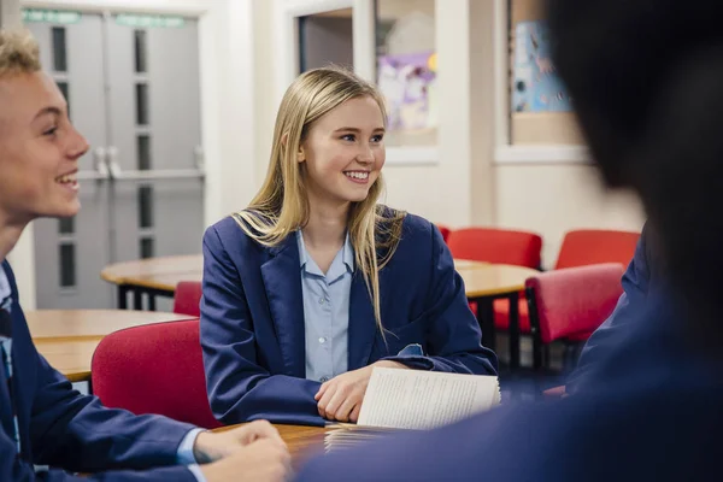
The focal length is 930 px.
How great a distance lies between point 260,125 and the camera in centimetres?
864

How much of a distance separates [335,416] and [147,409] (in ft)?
1.92

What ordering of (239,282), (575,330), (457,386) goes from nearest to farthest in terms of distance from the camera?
(457,386) < (239,282) < (575,330)

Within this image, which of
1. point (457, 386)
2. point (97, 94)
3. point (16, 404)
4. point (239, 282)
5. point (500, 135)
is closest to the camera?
point (16, 404)

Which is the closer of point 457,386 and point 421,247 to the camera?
point 457,386

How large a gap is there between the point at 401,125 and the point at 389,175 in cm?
41

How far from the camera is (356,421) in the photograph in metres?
1.87

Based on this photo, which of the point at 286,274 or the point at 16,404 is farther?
the point at 286,274

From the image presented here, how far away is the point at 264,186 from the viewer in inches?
93.4

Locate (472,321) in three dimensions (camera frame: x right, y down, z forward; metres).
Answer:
(0.27, 0.19, 2.23)

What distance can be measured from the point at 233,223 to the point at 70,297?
6.37 metres

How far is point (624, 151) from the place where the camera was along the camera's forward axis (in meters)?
0.38

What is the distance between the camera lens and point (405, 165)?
720 centimetres

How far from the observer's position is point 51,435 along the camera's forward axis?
1.62 metres

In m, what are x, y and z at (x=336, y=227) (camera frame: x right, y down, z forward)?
(-0.06, -0.03, 2.30)

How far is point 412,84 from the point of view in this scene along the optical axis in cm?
720

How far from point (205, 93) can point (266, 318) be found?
704 cm

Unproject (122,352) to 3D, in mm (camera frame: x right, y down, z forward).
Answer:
(-572, 267, 2213)

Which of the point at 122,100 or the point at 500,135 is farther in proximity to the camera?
the point at 122,100

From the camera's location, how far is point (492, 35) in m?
6.56

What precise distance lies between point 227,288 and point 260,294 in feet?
0.26

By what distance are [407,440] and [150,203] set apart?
27.5 feet

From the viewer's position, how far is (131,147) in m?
8.37
